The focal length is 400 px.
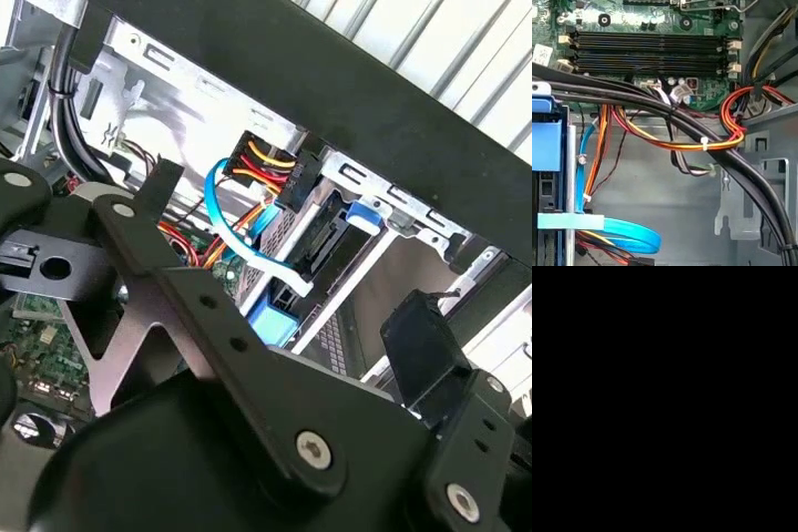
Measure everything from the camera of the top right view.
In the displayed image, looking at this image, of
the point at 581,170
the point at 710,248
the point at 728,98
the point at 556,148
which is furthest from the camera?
the point at 710,248

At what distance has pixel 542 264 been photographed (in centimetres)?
20.3

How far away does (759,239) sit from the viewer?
0.330 meters

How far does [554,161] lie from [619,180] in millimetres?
166

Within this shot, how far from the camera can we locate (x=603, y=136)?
29.7cm

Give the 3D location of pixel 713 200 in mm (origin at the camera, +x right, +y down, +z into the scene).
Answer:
(46, 65, 384)

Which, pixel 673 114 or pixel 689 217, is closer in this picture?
pixel 673 114

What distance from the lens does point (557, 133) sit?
0.208 m

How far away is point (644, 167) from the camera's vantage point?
375 mm

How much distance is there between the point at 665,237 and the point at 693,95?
0.134 m

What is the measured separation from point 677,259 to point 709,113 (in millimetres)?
139

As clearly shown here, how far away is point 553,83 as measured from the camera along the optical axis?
0.909 ft

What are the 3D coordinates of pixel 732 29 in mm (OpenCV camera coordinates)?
(60, -93, 385)

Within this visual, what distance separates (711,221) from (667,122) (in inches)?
4.86

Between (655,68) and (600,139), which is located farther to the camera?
(655,68)

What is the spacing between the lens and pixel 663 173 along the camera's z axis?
0.378 m

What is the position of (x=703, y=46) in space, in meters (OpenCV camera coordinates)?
(0.033, -0.077, 0.374)

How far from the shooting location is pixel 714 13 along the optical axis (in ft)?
1.259

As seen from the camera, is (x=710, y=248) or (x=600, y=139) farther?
(x=710, y=248)

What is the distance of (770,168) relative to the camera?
31.6cm

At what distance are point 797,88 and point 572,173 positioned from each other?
0.867ft

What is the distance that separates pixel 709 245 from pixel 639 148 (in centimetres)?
11.4

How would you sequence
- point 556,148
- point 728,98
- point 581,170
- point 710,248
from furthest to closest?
point 710,248 > point 728,98 > point 581,170 > point 556,148
